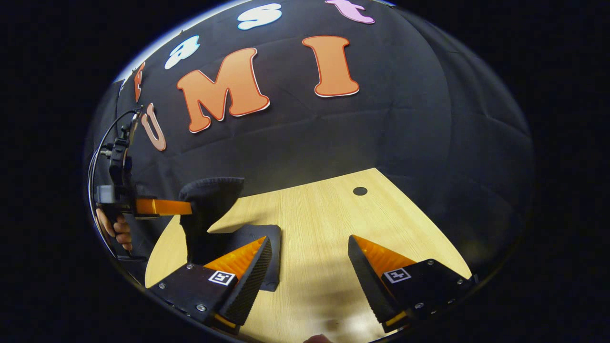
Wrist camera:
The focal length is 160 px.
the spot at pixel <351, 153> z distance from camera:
57.4 centimeters
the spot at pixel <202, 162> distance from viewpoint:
55.1 centimeters
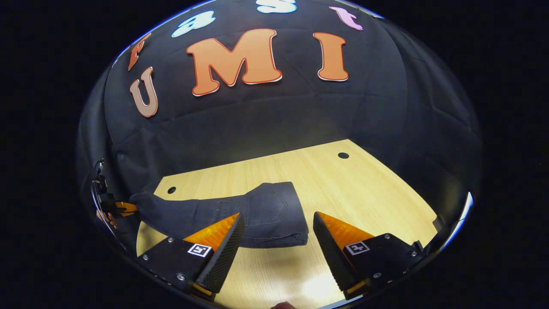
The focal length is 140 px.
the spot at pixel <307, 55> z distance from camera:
37.0 centimeters
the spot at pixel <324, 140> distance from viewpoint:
66.6 centimeters
